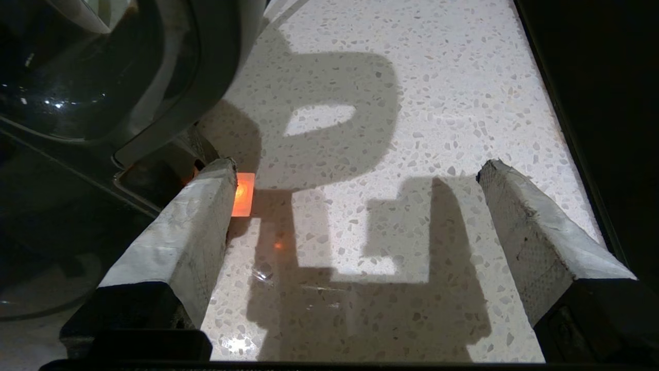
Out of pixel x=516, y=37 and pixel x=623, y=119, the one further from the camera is pixel x=516, y=37.
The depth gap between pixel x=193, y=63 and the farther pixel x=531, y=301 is 0.033 m.
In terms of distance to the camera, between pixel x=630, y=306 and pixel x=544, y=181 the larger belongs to pixel x=544, y=181.
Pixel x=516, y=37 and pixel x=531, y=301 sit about 0.161 m from each other.
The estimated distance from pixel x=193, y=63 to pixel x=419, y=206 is 0.120 m.
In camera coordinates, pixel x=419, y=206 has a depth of 0.152 m.
